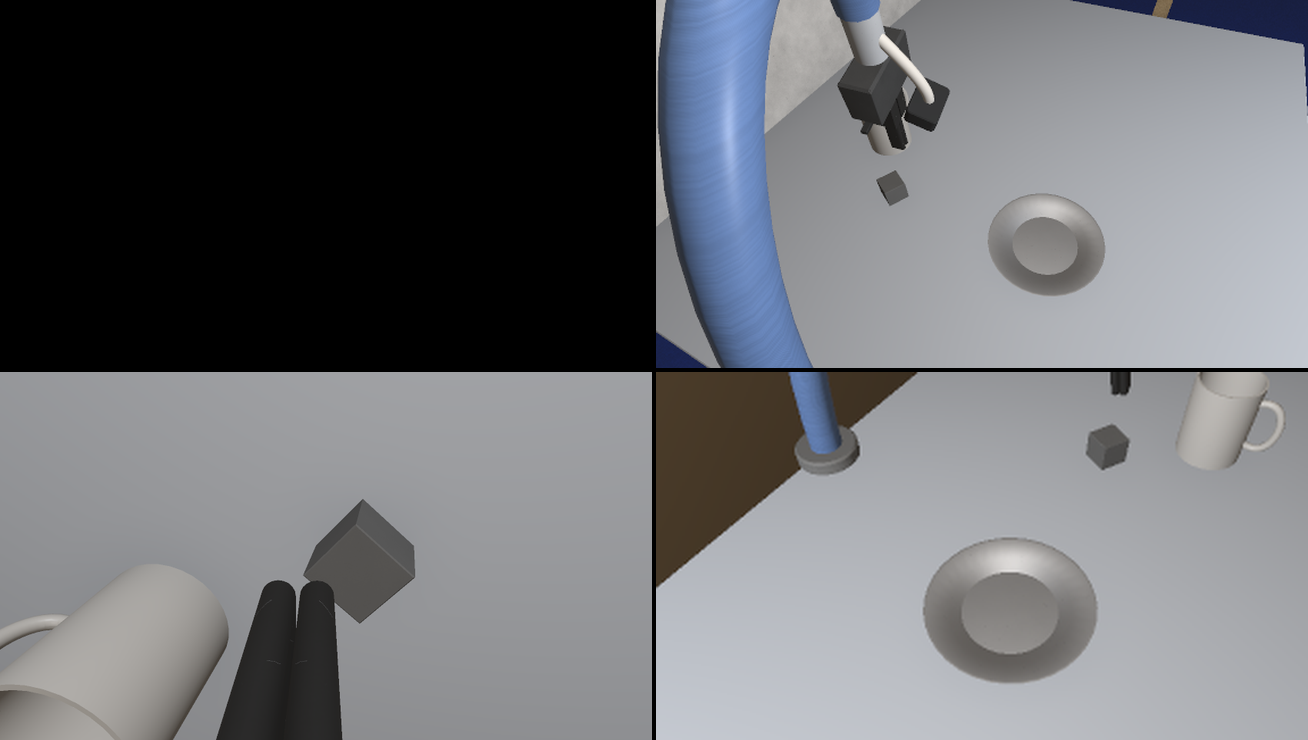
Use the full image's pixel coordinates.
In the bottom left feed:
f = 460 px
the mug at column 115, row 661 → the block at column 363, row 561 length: 12.4 cm
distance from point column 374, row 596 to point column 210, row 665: 11.4 cm
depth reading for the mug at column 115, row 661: 21.2 cm
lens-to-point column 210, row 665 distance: 27.6 cm
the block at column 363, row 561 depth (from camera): 22.3 cm
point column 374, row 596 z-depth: 23.0 cm
